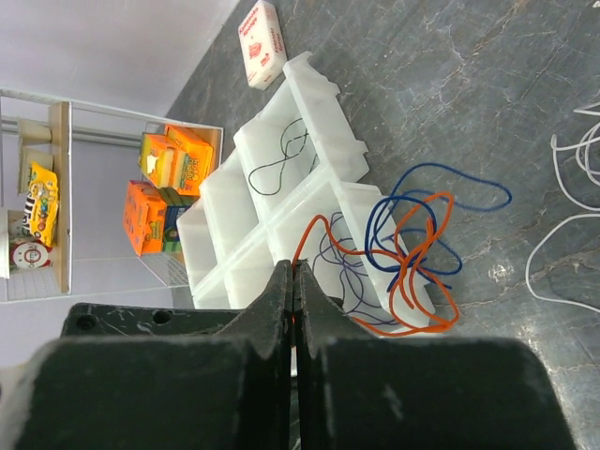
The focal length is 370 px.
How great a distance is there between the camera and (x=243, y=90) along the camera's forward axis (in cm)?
61.7

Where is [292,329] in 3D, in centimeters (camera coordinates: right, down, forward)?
(-0.1, 2.5, 8.8)

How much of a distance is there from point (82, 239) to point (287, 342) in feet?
3.013

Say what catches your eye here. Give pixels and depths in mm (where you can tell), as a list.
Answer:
- bin [324,95]: 428 mm
- orange cable [403,272]
- blue cable [459,173]

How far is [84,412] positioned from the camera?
0.098ft

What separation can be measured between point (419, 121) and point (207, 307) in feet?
1.364

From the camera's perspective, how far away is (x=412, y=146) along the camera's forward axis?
37.2cm

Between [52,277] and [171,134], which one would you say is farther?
[171,134]

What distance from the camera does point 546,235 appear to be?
0.281 m

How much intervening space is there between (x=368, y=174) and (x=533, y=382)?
15.54 inches

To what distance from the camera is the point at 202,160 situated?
0.679 meters

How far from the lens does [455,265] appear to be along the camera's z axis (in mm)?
338

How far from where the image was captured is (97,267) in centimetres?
84.9

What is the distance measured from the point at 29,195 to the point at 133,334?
516 millimetres

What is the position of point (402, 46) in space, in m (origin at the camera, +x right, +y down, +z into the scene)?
(0.109, -0.187, 0.379)

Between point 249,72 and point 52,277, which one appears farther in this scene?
point 52,277

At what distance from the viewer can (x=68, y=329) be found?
157 millimetres
